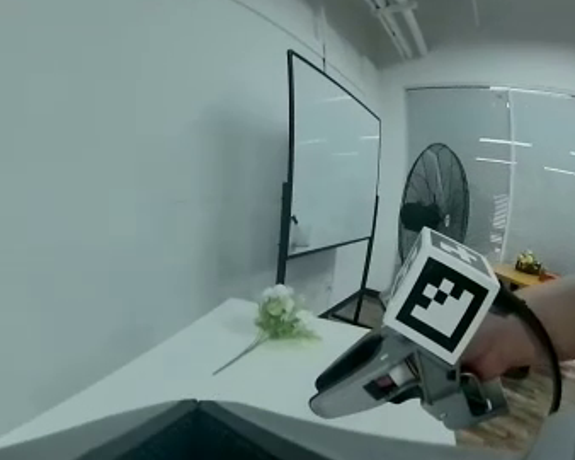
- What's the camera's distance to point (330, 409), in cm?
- 22.2 cm
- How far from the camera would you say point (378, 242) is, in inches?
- 113.9 in
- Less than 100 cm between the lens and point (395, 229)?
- No
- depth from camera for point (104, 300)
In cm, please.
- 72.7 cm
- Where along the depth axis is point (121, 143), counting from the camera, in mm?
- 752 mm
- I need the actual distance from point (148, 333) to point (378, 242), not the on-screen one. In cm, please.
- 254.1 cm
